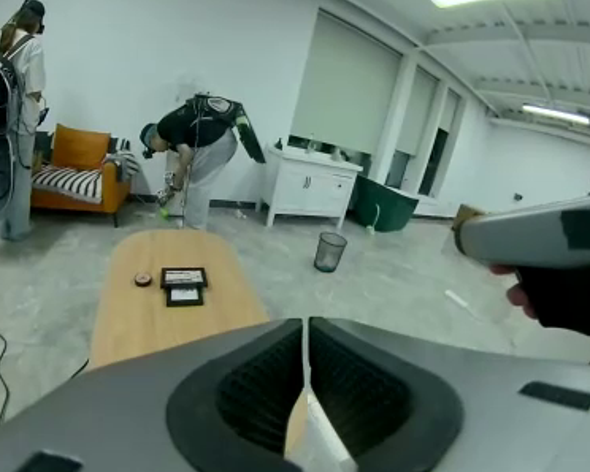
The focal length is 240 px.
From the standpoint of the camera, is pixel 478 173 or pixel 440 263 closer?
pixel 440 263

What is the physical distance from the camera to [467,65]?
274.0cm

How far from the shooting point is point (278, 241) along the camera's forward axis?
212.3 centimetres

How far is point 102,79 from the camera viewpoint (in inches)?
57.92

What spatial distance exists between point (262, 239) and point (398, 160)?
287.4cm

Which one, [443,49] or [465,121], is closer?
[443,49]

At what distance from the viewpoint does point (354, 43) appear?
2327mm

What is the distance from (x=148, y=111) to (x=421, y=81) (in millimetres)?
3778

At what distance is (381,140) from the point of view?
3.178 metres

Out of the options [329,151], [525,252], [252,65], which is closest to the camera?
[525,252]

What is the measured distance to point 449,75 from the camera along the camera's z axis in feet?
9.999

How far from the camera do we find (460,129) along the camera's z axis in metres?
3.631

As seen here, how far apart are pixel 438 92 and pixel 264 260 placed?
3.924 metres

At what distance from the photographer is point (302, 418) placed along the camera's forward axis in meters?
0.461

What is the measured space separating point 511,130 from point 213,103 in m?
5.753

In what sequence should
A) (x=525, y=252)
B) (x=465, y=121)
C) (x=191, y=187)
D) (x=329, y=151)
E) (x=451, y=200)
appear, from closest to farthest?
(x=525, y=252), (x=191, y=187), (x=329, y=151), (x=465, y=121), (x=451, y=200)

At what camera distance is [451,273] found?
2255mm

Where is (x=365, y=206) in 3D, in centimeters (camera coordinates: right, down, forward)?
(85.4, -34.8, 280.3)

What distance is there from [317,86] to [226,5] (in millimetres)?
1305

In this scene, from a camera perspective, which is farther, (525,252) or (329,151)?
(329,151)

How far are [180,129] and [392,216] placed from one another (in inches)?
96.28

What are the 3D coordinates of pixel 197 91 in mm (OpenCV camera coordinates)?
(-845, -1213, 1739)

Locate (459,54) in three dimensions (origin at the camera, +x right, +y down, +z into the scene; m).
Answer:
(2.454, -2.659, 2.509)
